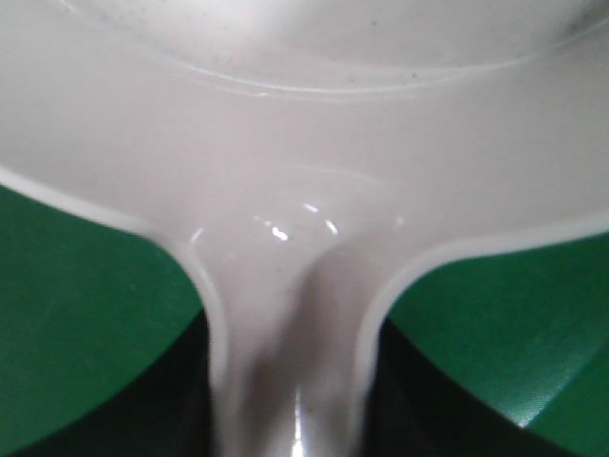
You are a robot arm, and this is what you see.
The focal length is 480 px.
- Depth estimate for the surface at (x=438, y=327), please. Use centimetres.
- 18.1 centimetres.
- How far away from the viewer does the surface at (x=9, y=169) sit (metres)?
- 0.098 metres.
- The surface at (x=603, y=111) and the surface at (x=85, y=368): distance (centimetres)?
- 21.0 centimetres.
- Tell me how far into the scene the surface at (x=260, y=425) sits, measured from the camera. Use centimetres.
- 10.7 centimetres.
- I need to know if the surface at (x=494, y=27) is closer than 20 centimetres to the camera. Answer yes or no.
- Yes.
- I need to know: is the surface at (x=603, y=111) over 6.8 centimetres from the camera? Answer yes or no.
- Yes.
